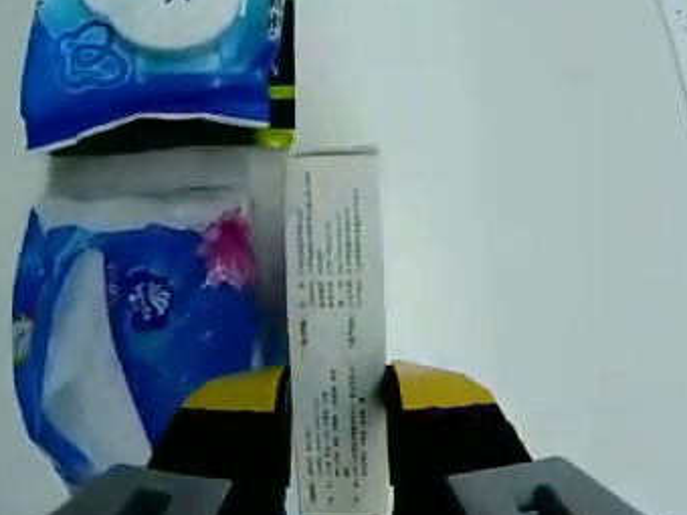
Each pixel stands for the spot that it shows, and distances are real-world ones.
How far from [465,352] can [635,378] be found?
118mm

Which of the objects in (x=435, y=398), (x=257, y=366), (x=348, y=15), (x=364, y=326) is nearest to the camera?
(x=435, y=398)

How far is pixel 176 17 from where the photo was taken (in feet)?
0.438

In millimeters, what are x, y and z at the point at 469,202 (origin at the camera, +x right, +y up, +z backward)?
(57, 24, -187)

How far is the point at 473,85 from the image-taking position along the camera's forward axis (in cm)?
18.6

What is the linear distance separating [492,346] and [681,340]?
144 millimetres

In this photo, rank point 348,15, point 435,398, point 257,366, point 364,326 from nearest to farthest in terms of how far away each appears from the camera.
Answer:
point 435,398 < point 364,326 < point 257,366 < point 348,15

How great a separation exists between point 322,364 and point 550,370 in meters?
0.135

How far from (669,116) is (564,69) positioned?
0.089 metres

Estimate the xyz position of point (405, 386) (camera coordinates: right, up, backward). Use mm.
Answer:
(15, -32, -100)

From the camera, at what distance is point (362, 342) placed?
0.397ft

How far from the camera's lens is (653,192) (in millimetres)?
199

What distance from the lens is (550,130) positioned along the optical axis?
191mm

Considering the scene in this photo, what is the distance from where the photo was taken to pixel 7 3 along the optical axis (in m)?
0.159

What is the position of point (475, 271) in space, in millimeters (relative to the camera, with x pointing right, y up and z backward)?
(60, -8, -188)

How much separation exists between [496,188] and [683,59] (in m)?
0.195

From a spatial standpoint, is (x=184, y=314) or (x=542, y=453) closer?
(x=184, y=314)

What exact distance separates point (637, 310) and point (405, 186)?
0.504ft

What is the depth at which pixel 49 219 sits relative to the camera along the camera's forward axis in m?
0.128

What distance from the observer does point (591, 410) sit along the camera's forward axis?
0.197 m

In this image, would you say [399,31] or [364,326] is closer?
[364,326]

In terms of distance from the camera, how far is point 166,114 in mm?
129

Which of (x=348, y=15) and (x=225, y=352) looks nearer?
(x=225, y=352)
